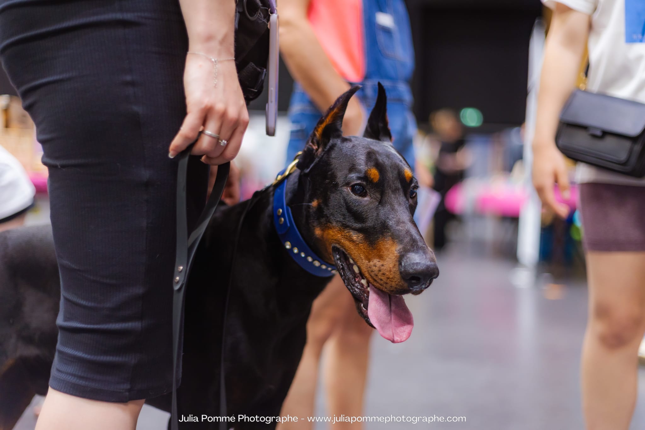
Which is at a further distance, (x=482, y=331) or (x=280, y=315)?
(x=482, y=331)

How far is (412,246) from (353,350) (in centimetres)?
76

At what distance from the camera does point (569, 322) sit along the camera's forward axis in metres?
4.02

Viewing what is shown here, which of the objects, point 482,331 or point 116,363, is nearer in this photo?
point 116,363

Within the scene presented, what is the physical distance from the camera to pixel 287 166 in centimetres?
147

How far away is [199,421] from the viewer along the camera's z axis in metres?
1.11

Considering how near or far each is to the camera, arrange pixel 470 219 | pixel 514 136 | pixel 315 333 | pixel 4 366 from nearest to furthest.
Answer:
pixel 4 366 → pixel 315 333 → pixel 514 136 → pixel 470 219

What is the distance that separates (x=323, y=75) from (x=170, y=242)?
0.75 metres

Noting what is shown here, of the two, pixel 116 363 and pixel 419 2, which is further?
pixel 419 2

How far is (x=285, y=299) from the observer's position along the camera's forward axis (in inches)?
47.6

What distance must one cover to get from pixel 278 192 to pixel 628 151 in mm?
862

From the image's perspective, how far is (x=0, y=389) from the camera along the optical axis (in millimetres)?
1232

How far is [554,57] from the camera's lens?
4.91ft

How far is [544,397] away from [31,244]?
7.37 feet

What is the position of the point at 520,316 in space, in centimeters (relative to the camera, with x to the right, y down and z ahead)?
(156, 80, 421)

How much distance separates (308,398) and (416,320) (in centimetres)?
256

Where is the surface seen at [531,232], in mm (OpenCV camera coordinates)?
(2467, 208, 6289)

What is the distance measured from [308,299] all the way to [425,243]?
32cm

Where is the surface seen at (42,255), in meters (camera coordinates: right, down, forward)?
(-0.62, 0.09, 1.19)

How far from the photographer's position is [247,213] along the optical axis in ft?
4.12

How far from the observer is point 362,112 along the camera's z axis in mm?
1523

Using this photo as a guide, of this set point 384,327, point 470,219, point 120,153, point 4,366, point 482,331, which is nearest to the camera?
point 120,153

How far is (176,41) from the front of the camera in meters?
0.80
